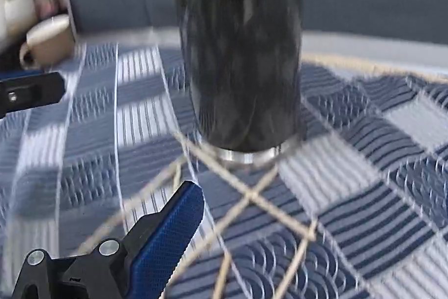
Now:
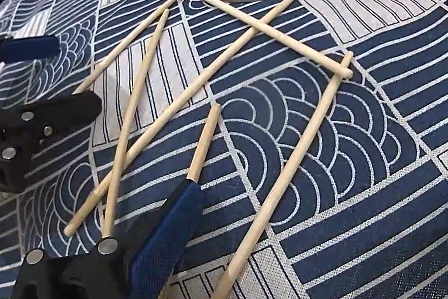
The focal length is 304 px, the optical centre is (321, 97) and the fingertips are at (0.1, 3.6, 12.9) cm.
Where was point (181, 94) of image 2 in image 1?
[202, 242]
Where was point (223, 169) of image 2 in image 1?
[236, 296]
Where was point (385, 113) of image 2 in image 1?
[337, 261]
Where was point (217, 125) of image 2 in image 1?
[230, 267]
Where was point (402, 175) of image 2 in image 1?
[346, 297]
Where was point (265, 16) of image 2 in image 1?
[256, 187]
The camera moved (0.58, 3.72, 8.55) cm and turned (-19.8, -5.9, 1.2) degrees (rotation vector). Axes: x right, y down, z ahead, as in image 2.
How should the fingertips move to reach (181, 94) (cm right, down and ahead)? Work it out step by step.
Same point in image 1: (202, 242)
Lens distortion: too large to triangulate
Depth by eye ≈ 14.2 cm
Right of the camera ≈ -7.1 cm
Down from the camera ≈ -0.2 cm
Offset = (right, down, depth) − fingertips = (-7.1, -0.2, 14.2) − (0.1, 3.6, 12.9) = (-7.2, -3.8, 1.3) cm
Is that point where the fingertips would close? no
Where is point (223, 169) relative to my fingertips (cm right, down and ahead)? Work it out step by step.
Same point in image 1: (236, 296)
Lens distortion: too large to triangulate
Depth by eye ≈ 12.2 cm
Right of the camera ≈ -4.2 cm
Down from the camera ≈ 3.0 cm
Offset = (right, down, depth) − fingertips = (-4.2, 3.0, 12.2) − (0.1, 3.6, 12.9) = (-4.3, -0.6, -0.7) cm
Is that point where the fingertips would close? maybe
